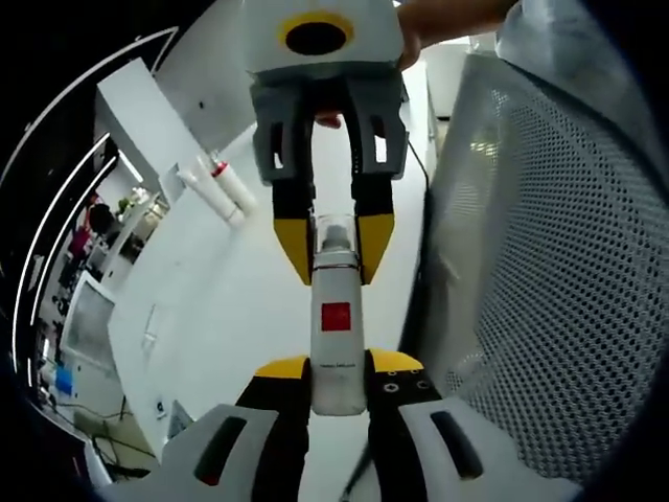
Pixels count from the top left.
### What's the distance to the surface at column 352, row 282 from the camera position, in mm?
around 118 mm

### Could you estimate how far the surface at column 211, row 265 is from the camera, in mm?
around 411 mm

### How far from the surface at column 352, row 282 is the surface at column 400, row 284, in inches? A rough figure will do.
around 6 in

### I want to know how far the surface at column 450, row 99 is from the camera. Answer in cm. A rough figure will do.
around 159 cm

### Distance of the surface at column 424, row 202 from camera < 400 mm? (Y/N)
Y

